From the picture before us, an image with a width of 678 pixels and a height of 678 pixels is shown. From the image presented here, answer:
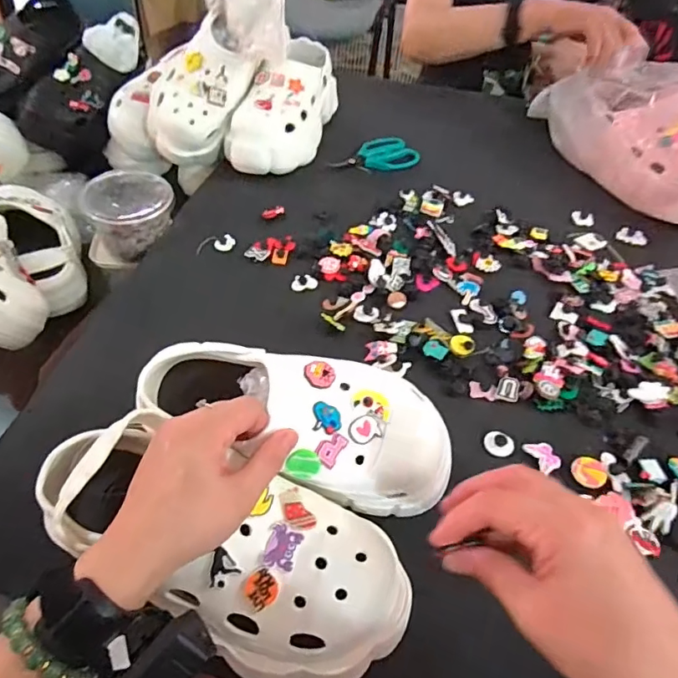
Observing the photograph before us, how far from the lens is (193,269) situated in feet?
1.950

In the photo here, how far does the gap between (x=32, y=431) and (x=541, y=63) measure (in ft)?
3.470

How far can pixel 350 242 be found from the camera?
63.6 cm

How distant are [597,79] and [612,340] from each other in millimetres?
448

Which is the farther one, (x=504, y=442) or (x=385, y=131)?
(x=385, y=131)

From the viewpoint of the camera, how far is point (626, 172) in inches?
28.07

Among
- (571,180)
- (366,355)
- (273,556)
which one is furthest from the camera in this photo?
(571,180)

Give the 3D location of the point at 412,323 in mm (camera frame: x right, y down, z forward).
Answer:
(76, -14, 536)

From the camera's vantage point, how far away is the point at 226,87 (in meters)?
0.710

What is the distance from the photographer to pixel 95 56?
2.727 ft

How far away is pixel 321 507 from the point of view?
33.0 centimetres

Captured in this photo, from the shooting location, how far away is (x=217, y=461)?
0.286 m

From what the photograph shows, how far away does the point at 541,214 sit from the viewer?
71.8 cm

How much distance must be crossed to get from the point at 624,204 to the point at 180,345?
2.064 ft

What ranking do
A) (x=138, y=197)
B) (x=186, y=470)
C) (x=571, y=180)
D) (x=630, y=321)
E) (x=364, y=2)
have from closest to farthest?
(x=186, y=470)
(x=630, y=321)
(x=138, y=197)
(x=571, y=180)
(x=364, y=2)

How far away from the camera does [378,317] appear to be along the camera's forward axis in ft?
1.827

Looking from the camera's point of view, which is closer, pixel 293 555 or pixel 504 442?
pixel 293 555

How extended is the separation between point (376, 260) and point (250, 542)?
373 mm

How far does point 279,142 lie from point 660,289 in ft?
1.680

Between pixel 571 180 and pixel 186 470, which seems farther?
pixel 571 180

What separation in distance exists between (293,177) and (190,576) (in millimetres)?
584

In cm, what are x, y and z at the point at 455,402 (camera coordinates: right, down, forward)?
(11.4, 6.5, 50.0)

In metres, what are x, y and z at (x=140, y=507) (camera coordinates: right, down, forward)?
(-0.116, 0.098, 0.272)
